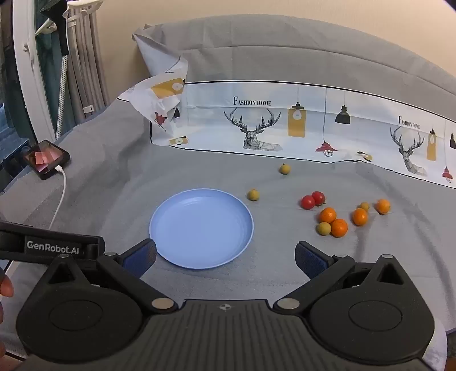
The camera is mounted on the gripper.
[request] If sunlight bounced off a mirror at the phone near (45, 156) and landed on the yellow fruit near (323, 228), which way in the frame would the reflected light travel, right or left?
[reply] right
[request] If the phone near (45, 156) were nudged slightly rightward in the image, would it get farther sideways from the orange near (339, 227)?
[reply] no
